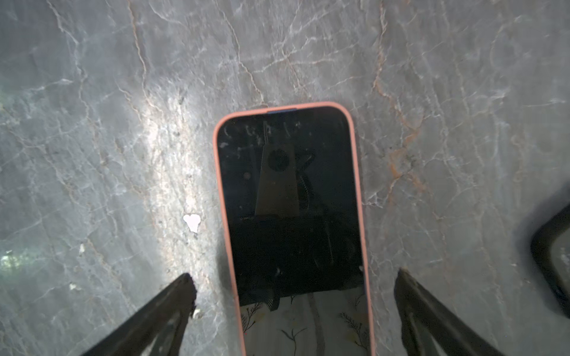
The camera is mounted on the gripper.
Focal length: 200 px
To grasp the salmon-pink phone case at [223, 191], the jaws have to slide left.
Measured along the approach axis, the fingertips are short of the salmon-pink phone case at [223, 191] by 2.9 cm.
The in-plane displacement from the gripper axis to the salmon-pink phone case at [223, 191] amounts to 3.5 cm left and 3.1 cm up.
